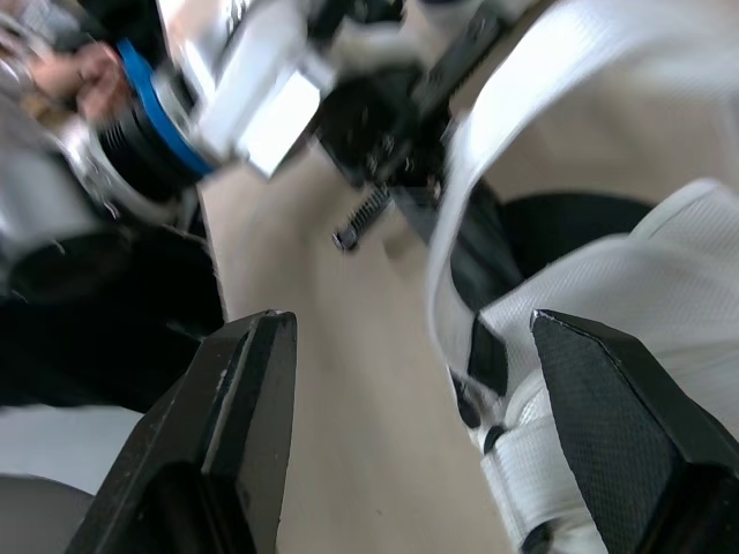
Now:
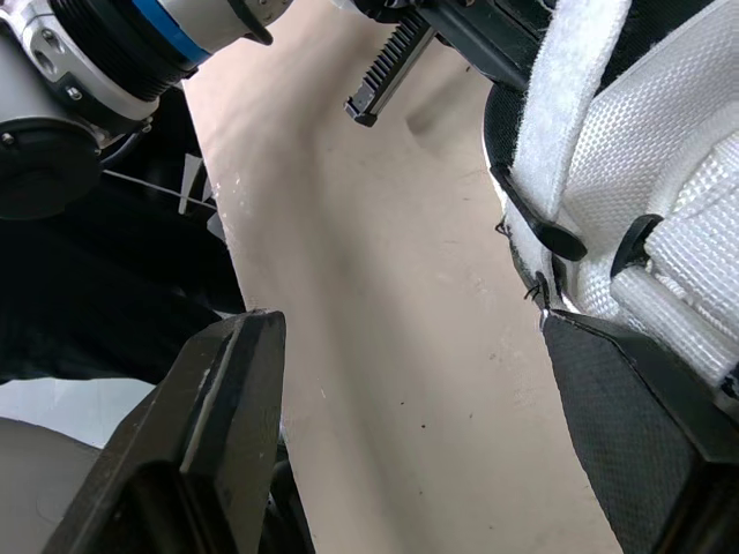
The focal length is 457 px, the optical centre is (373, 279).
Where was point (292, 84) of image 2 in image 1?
[293, 187]
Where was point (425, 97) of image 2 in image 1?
[399, 228]
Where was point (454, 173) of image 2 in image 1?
[417, 298]
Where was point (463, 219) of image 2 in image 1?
[421, 337]
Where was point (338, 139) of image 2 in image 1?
[329, 246]
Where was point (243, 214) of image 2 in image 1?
[246, 293]
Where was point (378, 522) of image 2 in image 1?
out of view
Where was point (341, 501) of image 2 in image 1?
out of view
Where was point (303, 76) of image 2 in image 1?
[302, 182]
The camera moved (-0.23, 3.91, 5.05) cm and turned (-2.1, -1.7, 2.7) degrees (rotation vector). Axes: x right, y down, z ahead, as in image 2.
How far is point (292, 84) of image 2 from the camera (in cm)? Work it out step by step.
In image 1: (293, 187)
Lens distortion: small
Without the rotation = (293, 187) rotated by (2.1, 1.7, -2.7) degrees = (302, 174)
Shift in y = 174 - 84 = 90 px
Pixels from centre = 174 - 279 = -105 px
Depth = (focal length * move down - pixels from centre * move ahead) / shift = (457 * 3.91 - (-105) * 5.05) / 90 = (1786.87 - (-530.25)) / 90 = 2317.12 / 90 = 25.7 cm
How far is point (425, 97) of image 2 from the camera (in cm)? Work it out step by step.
In image 1: (399, 228)
Lens distortion: small
Without the rotation = (399, 228) rotated by (2.1, 1.7, -2.7) degrees = (410, 209)
Shift in y = 209 - 97 = 112 px
Pixels from centre = 209 - 279 = -70 px
Depth = (focal length * move down - pixels from centre * move ahead) / shift = (457 * 3.91 - (-70) * 5.05) / 112 = (1786.87 - (-353.5)) / 112 = 2140.37 / 112 = 19.1 cm
